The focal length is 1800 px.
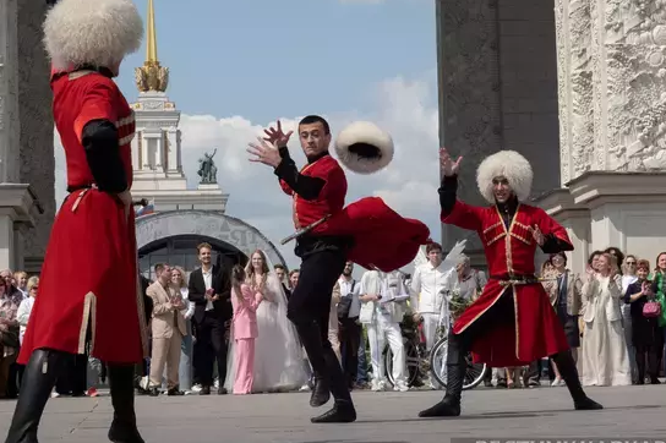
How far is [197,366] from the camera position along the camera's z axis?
2309 cm

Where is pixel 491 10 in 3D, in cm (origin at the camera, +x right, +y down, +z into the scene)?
(315, -420, 3582)

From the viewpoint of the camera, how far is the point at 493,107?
35.7 m

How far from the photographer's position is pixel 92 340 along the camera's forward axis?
8.60 m

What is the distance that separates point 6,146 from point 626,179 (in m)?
8.57

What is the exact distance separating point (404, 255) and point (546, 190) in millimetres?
21653

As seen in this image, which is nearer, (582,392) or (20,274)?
(582,392)

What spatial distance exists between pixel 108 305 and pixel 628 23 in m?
16.8

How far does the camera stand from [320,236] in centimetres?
1229

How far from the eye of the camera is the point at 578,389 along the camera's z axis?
1339 centimetres

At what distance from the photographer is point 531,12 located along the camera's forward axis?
35.5 m

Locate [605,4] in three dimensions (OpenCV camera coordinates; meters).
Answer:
(3.72, -2.96, 24.56)

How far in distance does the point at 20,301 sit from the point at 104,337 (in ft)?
45.2

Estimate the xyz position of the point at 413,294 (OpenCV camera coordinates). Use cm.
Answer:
(103, 94, 2313)

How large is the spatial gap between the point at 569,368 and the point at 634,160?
36.9 ft

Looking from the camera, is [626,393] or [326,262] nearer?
[326,262]

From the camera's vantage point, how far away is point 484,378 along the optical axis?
22.3 meters

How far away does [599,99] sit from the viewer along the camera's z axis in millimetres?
24831

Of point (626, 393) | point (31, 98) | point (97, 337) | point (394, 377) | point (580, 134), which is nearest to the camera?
point (97, 337)

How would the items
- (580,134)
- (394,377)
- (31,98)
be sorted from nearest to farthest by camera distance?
(394,377) < (580,134) < (31,98)

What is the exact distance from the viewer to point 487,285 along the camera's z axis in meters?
13.3

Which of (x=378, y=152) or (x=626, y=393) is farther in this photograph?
(x=626, y=393)

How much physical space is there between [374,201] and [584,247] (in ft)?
46.3
